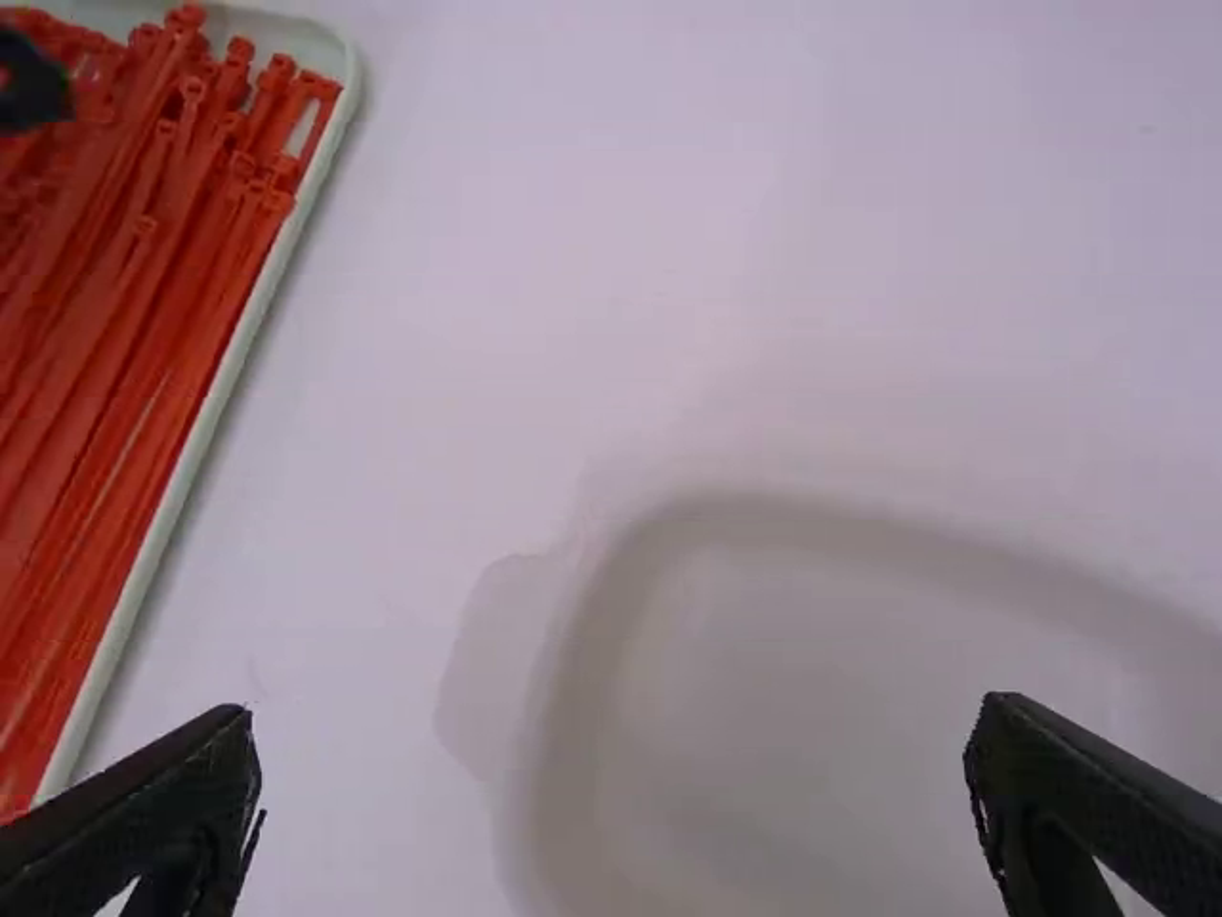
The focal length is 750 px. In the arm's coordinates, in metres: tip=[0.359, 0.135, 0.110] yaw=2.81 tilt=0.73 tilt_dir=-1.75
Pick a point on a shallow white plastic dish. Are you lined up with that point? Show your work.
Shallow white plastic dish: pixel (312, 42)
Spot straight below the gripper: (683, 703)
Offset right in the picture ≈ -0.146 m
Offset up in the picture ≈ 0.265 m
Picture right, in the arm's axes = (cos(yaw), sin(yaw)) = (cos(2.81), sin(2.81)) = (-0.946, 0.326)
Picture up, in the arm's axes = (-sin(yaw), cos(yaw)) = (-0.326, -0.946)
Move = offset right × picture right + offset up × picture up = -0.146 × (-0.946, 0.326) + 0.265 × (-0.326, -0.946) = (0.052, -0.298) m
Goal = tip + move = (0.359, 0.135) + (0.052, -0.298) = (0.411, -0.163) m
Distance to move = √(0.052² + (-0.298)²) = 0.303 m
Lined up (within 0.02 m)? 0.303 ≥ 0.02, so no
